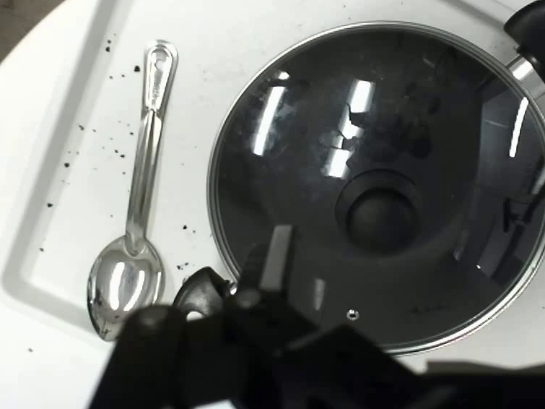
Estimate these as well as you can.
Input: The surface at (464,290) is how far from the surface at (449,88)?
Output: Just about 14.6 cm.
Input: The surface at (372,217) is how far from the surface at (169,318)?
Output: Just about 24.7 cm.
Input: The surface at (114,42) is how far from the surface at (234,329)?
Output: Just about 46.3 cm.
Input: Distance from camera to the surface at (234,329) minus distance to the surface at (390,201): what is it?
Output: My estimate is -23.1 cm.
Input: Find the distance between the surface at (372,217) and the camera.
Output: About 34.2 cm from the camera.
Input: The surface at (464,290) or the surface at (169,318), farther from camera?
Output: Looks like the surface at (464,290).
